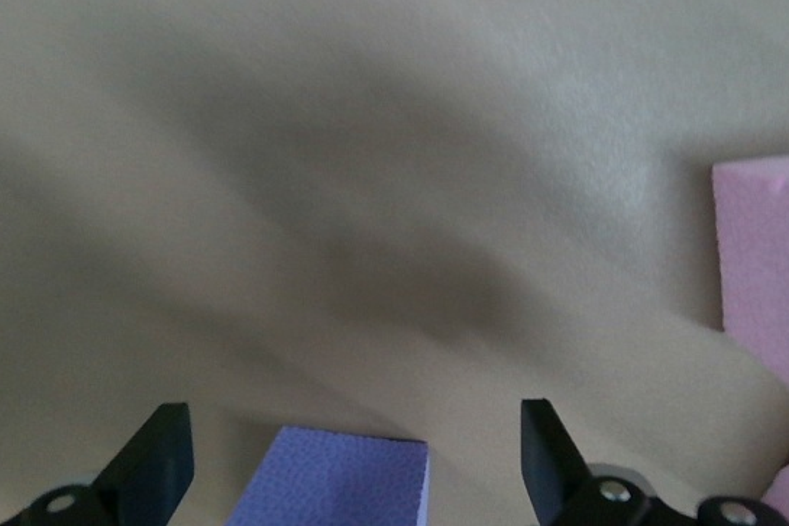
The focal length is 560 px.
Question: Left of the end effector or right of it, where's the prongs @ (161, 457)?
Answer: left

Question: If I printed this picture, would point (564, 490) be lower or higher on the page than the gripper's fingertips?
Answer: lower

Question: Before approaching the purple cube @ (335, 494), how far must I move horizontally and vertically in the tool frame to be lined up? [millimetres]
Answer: left: 8 millimetres and down: 35 millimetres

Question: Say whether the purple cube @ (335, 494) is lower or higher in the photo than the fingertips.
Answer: lower

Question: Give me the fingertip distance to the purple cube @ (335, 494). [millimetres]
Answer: 38 millimetres

